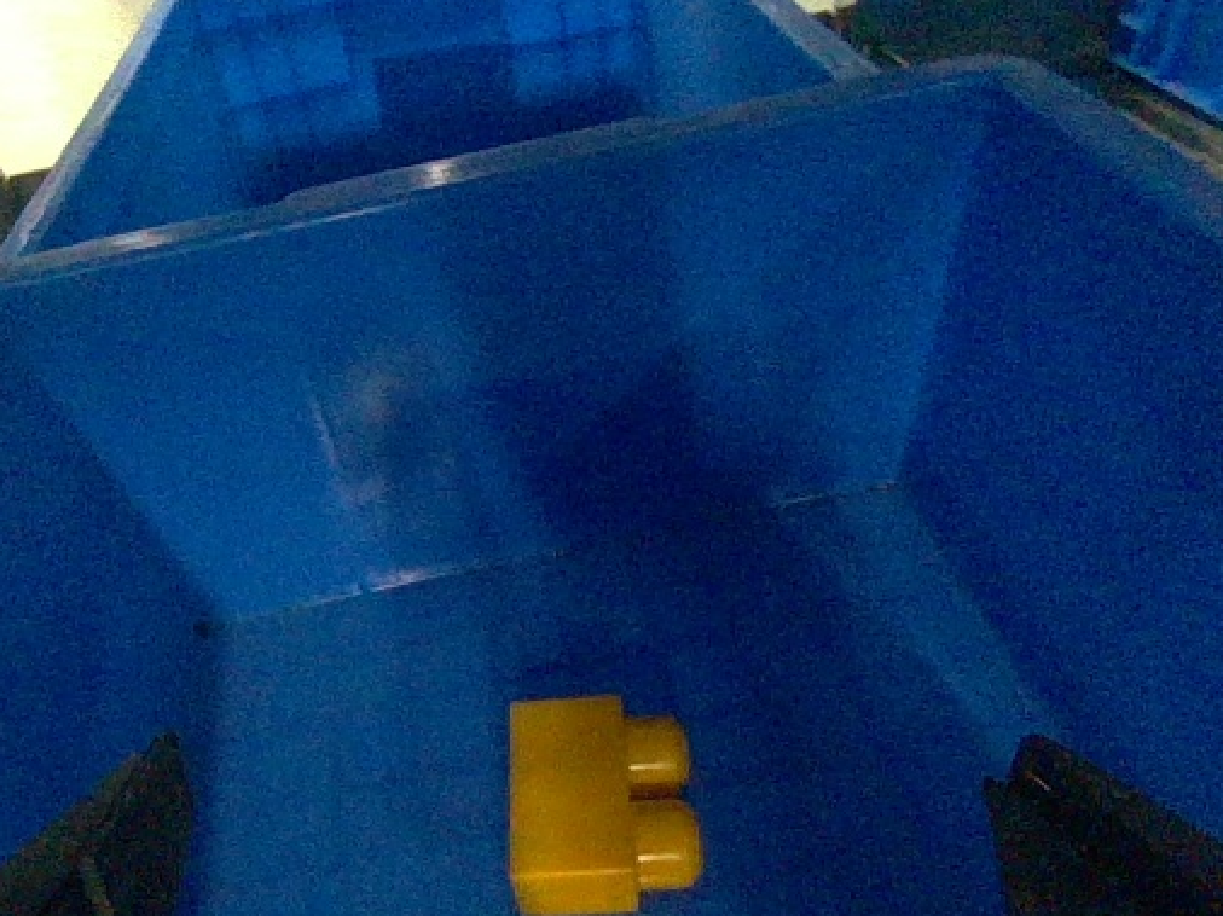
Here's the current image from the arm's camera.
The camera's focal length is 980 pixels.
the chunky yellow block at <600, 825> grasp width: 5.6 cm
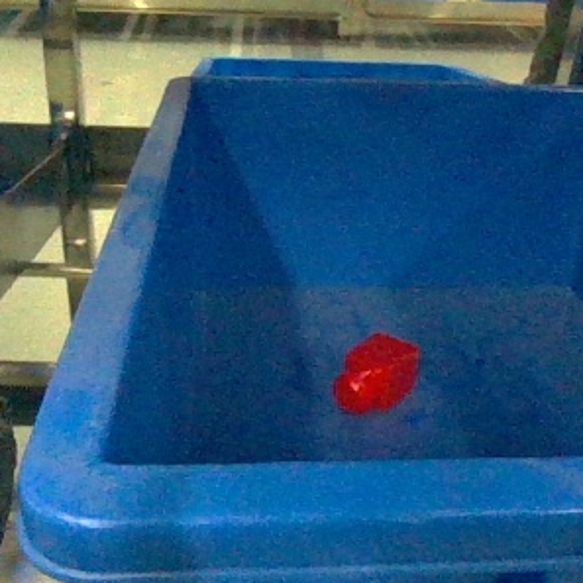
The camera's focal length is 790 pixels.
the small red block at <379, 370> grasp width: 4.8 cm
